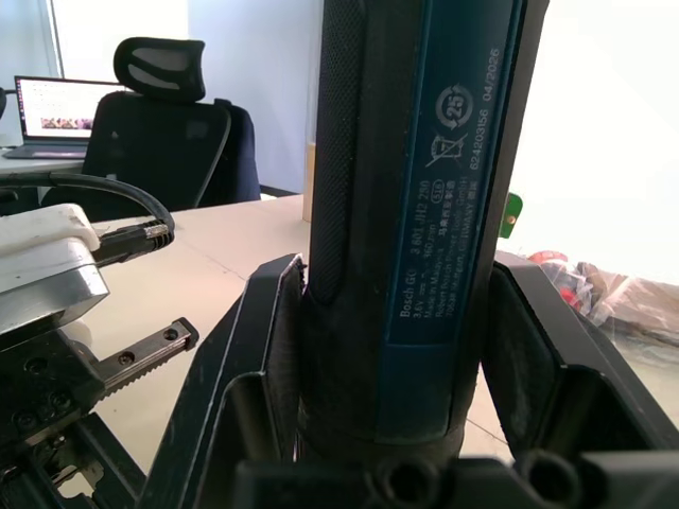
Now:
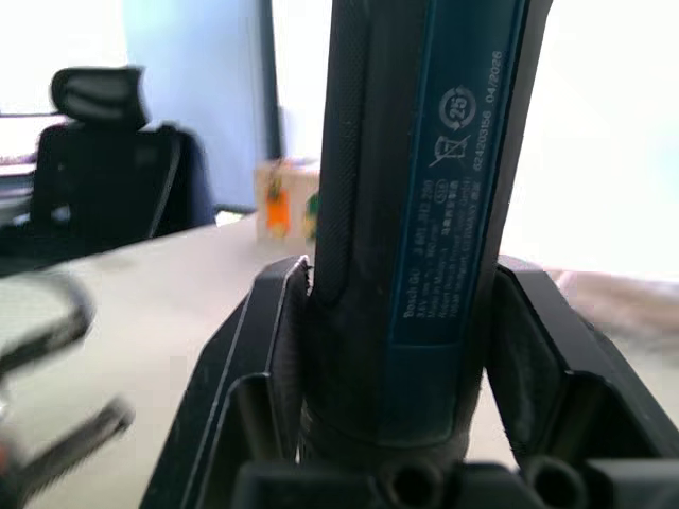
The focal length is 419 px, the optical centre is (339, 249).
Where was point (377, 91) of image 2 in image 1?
on the gripper
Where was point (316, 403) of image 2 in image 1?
on the gripper
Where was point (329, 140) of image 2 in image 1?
on the gripper
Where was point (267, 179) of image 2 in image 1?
hidden
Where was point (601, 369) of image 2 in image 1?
on the gripper
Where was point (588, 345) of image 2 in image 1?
on the gripper
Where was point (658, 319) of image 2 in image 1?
out of view
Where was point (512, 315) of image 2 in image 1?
on the gripper
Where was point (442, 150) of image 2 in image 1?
on the gripper
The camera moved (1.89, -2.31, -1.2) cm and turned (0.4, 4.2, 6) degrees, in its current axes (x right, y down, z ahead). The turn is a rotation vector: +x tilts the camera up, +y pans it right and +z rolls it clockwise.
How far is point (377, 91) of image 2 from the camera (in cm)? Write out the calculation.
Same point in image 1: it moves with the camera, so can't triangulate
Depth: about 6.2 cm
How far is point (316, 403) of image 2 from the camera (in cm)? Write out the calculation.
Same point in image 1: it moves with the camera, so can't triangulate
Depth: about 8.1 cm
